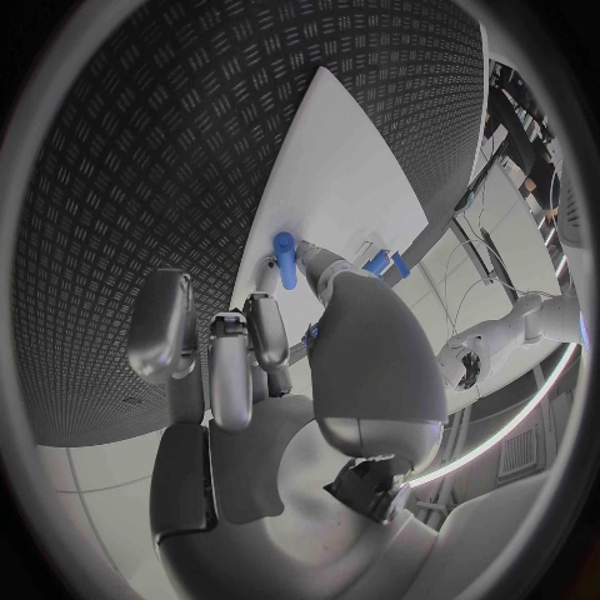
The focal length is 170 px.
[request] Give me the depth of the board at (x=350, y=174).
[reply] 0.098 m from the camera.
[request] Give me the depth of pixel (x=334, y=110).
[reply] 0.061 m from the camera.
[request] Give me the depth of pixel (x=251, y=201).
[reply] 0.084 m from the camera.
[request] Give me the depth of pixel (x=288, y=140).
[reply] 0.067 m from the camera.
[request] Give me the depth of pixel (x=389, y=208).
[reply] 0.156 m from the camera.
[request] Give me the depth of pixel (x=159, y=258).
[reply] 0.073 m from the camera.
